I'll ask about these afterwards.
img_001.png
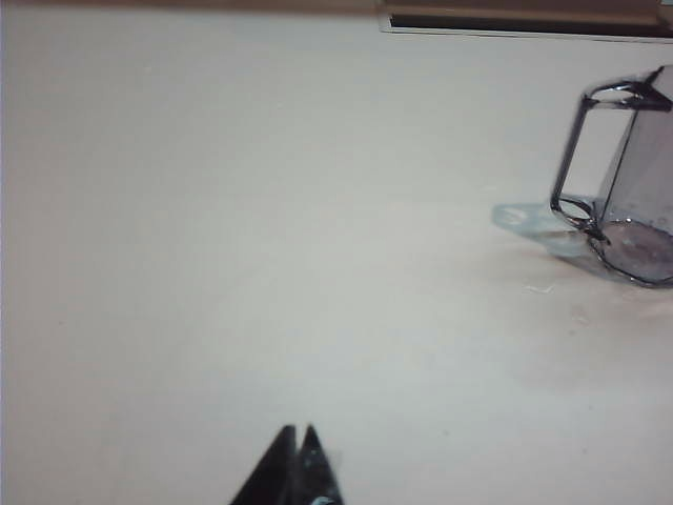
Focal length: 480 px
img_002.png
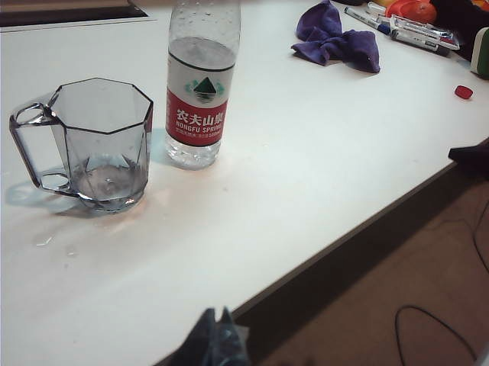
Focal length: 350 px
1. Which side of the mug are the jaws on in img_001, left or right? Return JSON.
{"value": "left"}
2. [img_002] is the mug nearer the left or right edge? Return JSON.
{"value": "left"}
